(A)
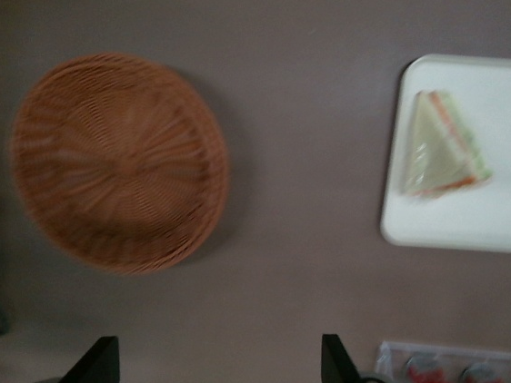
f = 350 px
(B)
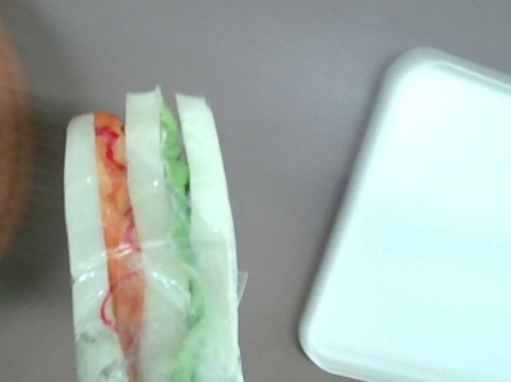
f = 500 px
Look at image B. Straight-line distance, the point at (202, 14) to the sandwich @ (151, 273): 0.29 meters.
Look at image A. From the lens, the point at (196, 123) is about 0.49 meters away.
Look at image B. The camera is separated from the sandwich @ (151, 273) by 0.11 meters.
